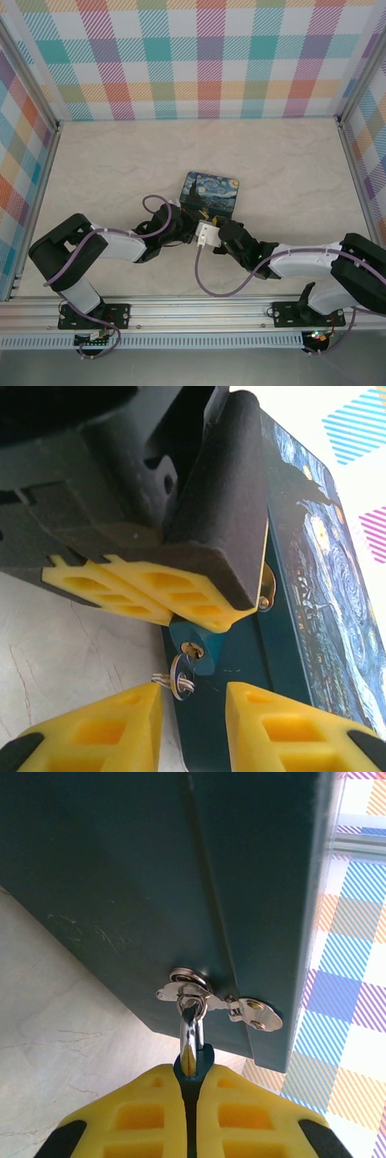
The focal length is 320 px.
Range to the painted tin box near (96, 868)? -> 66 mm.
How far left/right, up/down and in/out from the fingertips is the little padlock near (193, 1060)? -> 1 mm right, then 11 mm up, then 2 mm back.
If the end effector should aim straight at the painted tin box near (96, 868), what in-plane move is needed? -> 20 mm left, then 62 mm up.
